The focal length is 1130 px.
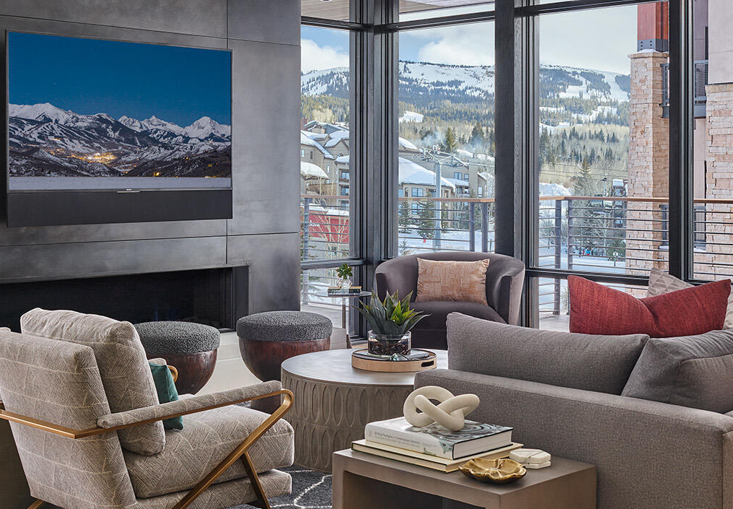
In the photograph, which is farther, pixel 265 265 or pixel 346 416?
pixel 265 265

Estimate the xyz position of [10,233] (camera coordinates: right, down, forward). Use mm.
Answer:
(-1827, -110, 5801)

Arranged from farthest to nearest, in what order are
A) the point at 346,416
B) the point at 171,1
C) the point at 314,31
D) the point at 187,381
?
the point at 314,31 → the point at 171,1 → the point at 187,381 → the point at 346,416

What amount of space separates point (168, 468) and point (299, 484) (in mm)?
1208

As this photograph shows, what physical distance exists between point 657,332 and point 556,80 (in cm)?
443

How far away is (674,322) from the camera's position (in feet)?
10.9

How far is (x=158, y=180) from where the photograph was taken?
635 cm

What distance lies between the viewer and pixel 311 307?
8.27 m

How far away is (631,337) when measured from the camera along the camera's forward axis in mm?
2986

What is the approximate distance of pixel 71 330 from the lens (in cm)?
341

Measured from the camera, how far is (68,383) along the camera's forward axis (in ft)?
10.5

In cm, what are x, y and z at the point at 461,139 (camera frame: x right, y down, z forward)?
(69, -83, 813)

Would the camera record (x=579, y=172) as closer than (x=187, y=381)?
No

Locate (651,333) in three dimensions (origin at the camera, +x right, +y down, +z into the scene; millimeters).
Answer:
(837, 231, 3321)

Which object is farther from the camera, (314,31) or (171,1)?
(314,31)

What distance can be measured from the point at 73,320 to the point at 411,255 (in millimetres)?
4001

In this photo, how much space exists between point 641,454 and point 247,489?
1.50 meters

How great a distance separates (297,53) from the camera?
720 centimetres

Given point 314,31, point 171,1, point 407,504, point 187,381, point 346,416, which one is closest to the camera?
point 407,504

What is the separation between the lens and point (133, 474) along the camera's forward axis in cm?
342

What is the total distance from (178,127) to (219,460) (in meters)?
3.19

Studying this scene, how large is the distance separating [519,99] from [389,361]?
127 inches

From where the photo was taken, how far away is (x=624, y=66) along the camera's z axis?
7.62 meters
